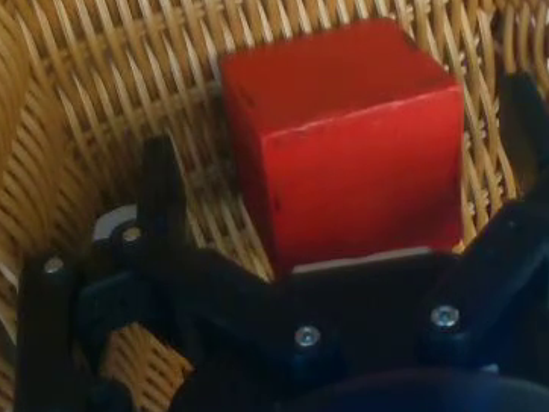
Operator: Next, the distance between pixel [279, 215] and the red cube at [343, 140].
Robot: 25 millimetres
Operator: Tell me the distance from the camera to the red cube at [343, 140].
Robot: 226 millimetres
Operator: what is distance of pixel [170, 94] to the camera
Robot: 267 millimetres
Operator: Quick one: depth of pixel [352, 182]?
Robot: 233 millimetres
Operator: I need to know which is nearer the camera, pixel [490, 103] or pixel [395, 76].
Robot: pixel [395, 76]
